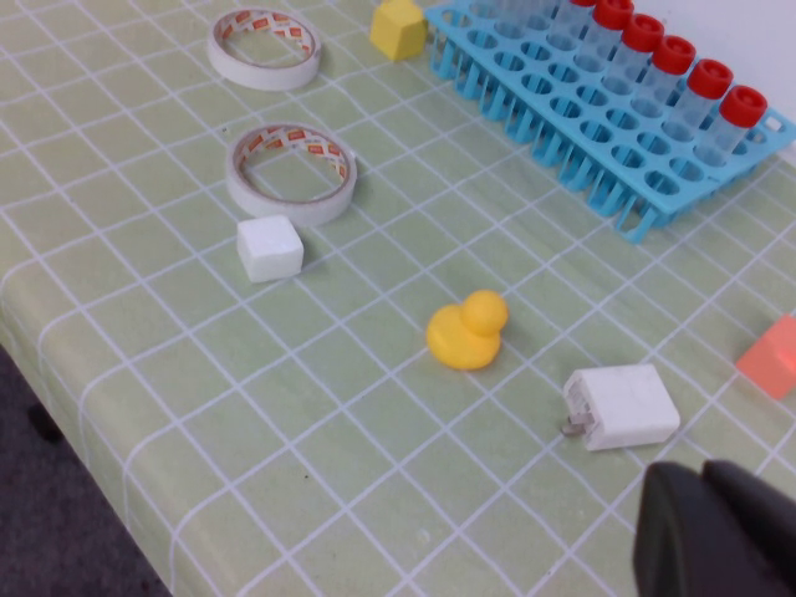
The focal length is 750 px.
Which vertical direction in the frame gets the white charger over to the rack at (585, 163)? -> up
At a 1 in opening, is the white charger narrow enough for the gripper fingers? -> no
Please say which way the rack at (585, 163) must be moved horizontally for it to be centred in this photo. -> left
